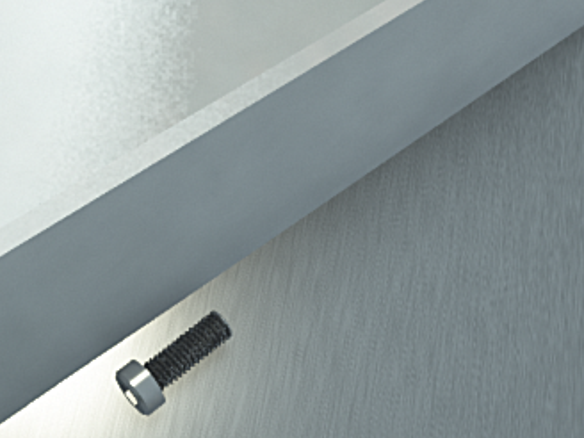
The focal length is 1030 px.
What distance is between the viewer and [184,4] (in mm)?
577

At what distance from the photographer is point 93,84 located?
0.547m

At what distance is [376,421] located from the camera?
1.629ft

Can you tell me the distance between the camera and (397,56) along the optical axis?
0.426 meters

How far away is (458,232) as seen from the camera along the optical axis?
546 millimetres

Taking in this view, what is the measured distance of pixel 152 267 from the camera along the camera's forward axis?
435 mm

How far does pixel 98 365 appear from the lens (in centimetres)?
48.8

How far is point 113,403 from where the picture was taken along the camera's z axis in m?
0.482
